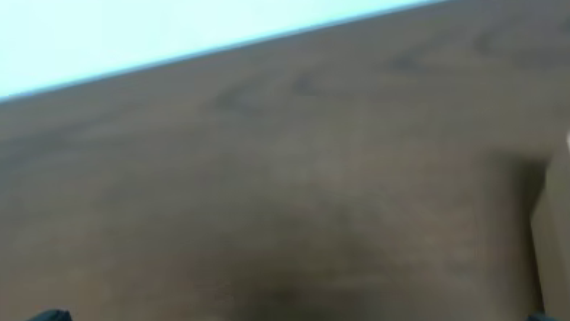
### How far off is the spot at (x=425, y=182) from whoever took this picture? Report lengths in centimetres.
about 41.3 centimetres

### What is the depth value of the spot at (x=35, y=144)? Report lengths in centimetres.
about 52.5 centimetres

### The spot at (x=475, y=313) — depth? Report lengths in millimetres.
about 334 millimetres

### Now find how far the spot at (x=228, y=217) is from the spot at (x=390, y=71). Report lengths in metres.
about 0.239 metres

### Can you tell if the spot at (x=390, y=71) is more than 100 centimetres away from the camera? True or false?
false

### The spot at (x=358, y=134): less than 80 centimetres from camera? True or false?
true

